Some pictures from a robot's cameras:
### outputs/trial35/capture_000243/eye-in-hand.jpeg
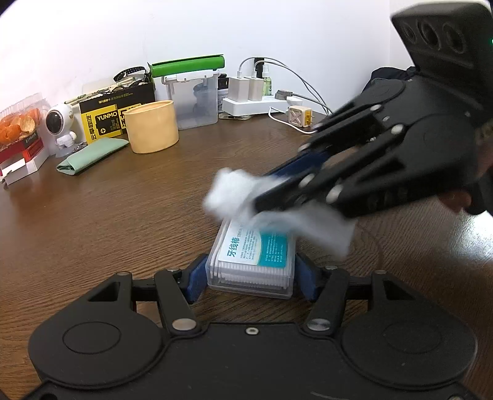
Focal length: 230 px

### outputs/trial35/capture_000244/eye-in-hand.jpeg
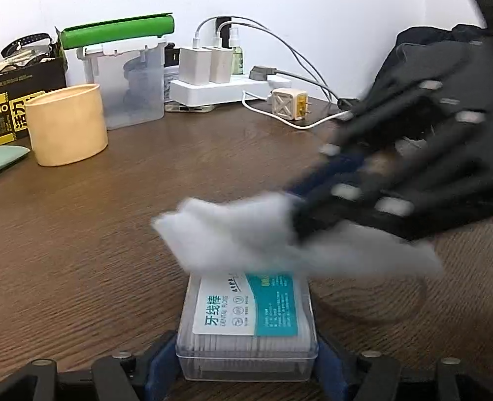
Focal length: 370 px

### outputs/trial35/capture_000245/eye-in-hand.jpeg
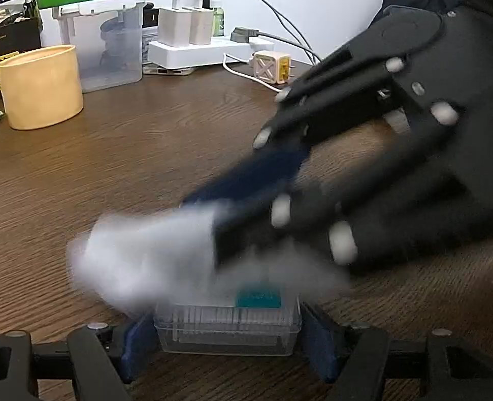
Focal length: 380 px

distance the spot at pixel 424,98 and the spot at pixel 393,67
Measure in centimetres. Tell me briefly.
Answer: Approximately 2.6 cm.
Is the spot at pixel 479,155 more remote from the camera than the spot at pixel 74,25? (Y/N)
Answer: N
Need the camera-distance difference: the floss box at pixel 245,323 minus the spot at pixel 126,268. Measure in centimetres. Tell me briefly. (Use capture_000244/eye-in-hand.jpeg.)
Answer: Looks like -8.5 cm.
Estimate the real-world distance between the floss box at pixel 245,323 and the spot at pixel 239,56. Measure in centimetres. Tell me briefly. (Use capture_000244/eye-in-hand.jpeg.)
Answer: About 63.6 cm.
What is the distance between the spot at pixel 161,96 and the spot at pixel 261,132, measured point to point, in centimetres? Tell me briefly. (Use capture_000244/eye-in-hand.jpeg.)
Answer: The distance is about 16.4 cm.
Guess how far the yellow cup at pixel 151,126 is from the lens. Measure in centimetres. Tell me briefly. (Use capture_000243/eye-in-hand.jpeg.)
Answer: It's about 33.6 cm away.
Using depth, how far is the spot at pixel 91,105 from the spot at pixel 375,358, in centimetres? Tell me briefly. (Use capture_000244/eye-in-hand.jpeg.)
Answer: It's about 38.0 cm.
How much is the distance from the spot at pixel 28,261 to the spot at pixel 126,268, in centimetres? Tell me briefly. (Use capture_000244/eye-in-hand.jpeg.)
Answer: 7.8 cm
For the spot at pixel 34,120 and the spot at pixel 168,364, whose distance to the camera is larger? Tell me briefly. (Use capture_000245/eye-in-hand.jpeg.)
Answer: The spot at pixel 34,120, it's more distant.
